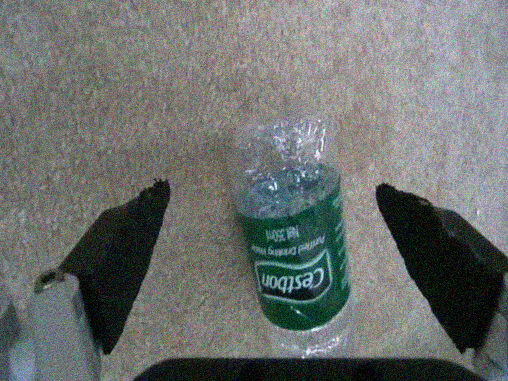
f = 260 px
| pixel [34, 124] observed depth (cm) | 12.8 |
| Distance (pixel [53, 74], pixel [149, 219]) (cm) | 8.4 |
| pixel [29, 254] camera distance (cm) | 13.3 |
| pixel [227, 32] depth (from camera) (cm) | 16.9 |
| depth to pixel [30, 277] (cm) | 13.4 |
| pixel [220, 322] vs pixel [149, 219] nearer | pixel [149, 219] |
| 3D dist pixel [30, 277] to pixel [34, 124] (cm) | 5.9 |
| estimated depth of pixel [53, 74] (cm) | 13.0 |
